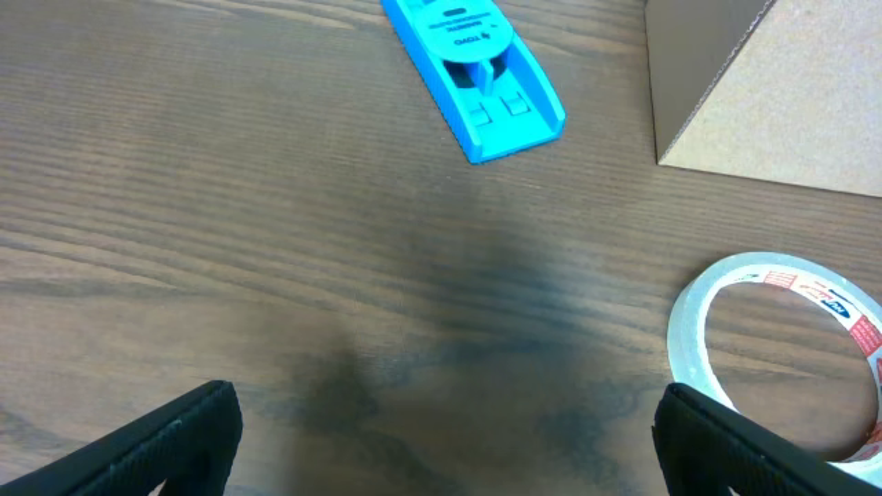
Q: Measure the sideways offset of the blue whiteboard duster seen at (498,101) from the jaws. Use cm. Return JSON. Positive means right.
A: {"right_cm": 2.9}
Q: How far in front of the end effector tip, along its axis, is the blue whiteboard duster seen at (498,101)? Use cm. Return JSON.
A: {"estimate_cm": 17.5}
